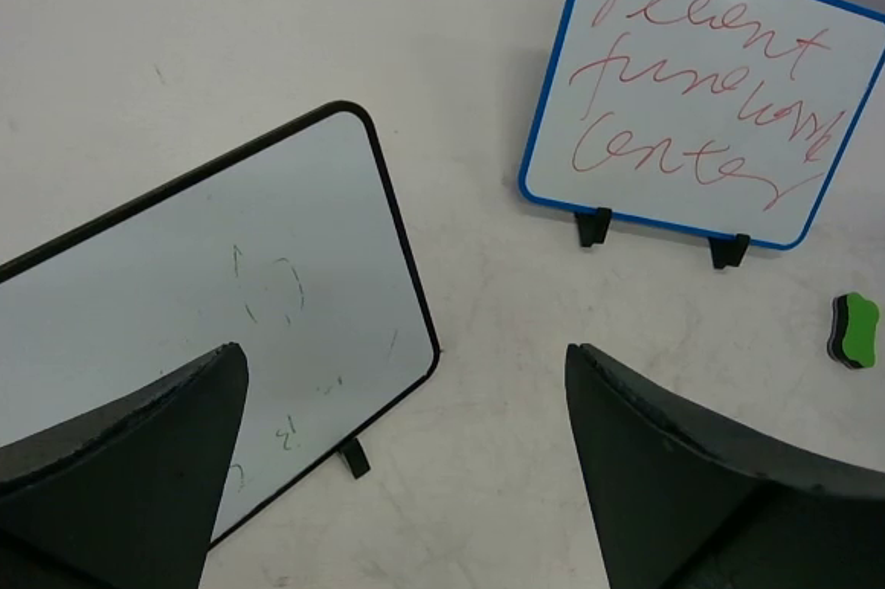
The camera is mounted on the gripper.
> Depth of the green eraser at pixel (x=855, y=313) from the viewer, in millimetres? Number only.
583
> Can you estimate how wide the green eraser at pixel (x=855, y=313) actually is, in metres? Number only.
0.041
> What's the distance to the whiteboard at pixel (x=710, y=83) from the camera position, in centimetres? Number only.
49.2
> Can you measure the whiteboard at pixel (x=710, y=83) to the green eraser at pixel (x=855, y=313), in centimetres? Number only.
28.4
